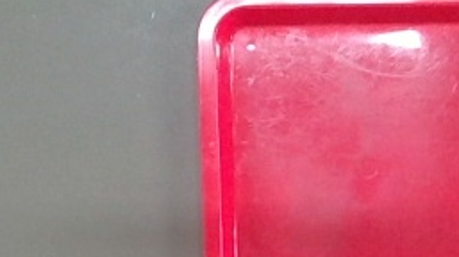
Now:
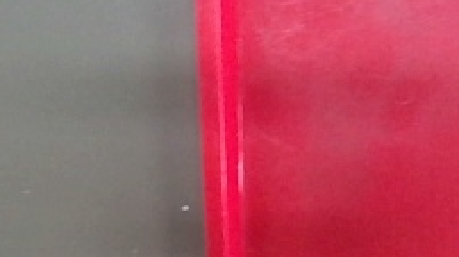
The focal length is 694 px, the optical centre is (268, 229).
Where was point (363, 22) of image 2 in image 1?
[333, 112]
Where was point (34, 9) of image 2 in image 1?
[69, 105]
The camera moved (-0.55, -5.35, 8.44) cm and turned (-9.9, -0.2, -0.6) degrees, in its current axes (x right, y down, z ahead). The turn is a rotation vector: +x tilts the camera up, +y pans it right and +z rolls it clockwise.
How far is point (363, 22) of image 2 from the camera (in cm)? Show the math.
In image 1: (333, 112)
Lens distortion: small
With the camera's turn undone = (333, 112) rotated by (9.9, 0.2, 0.6) degrees = (340, -16)
Parallax in y = -16 − 22 = -38 px
Pixels from centre = -16 − 229 = -245 px
Depth = (focal length × move down − pixels from centre × move ahead) ÷ parallax = (694 × (-5.35) − (-245) × 8.44) ÷ (-38) = (-3712.9 − (-2067.8)) ÷ (-38) = -1645.1 ÷ (-38) = 43.3 cm
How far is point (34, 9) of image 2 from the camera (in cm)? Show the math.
In image 1: (69, 105)
Lens distortion: small
With the camera's turn undone = (69, 105) rotated by (9.9, 0.2, 0.6) degrees = (64, -26)
Parallax in y = -26 − 9 = -35 px
Pixels from centre = -26 − 229 = -255 px
Depth = (focal length × move down − pixels from centre × move ahead) ÷ parallax = (694 × (-5.35) − (-255) × 8.44) ÷ (-35) = (-3712.9 − (-2152.2)) ÷ (-35) = -1560.7 ÷ (-35) = 44.6 cm
